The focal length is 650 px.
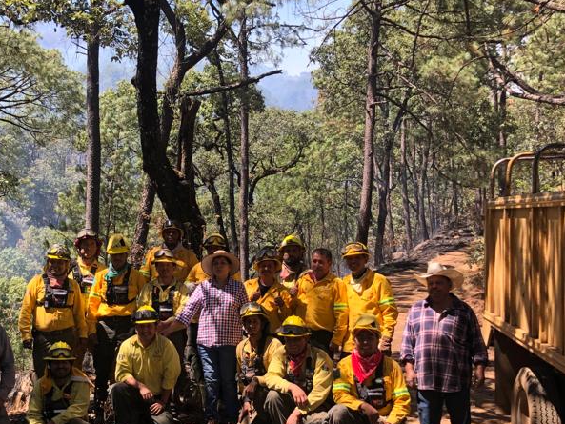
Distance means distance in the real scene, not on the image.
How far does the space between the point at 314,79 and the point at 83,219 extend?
12.2 m

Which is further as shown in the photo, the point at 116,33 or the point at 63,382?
the point at 116,33

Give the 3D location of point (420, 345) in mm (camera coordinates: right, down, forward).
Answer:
(1106, 1086, 5372)

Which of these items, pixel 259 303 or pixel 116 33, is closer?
pixel 259 303

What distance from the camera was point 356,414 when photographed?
520 cm

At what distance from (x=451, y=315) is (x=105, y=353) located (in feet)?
11.7

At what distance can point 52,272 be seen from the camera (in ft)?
19.9

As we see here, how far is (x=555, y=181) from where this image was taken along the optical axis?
72.7ft

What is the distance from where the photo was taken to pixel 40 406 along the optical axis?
5469mm

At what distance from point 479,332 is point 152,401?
9.78 ft

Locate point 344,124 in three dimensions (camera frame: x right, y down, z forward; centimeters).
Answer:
(293, -423, 3262)

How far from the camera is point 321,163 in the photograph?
126 ft

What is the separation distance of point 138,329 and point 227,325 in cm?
83

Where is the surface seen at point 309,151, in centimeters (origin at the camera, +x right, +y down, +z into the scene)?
(132, -311, 3476)

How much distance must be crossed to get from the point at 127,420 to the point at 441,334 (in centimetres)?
290

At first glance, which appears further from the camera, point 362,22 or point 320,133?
point 320,133

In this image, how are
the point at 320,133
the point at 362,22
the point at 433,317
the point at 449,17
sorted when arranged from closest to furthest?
the point at 433,317
the point at 449,17
the point at 362,22
the point at 320,133

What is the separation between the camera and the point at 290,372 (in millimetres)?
5479

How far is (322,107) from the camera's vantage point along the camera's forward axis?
34034mm

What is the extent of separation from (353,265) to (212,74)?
18.7 metres

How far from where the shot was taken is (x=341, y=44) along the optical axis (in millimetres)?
27991

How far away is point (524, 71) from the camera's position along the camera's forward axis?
26417 mm

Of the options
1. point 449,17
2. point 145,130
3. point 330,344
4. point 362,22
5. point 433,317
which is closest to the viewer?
point 433,317
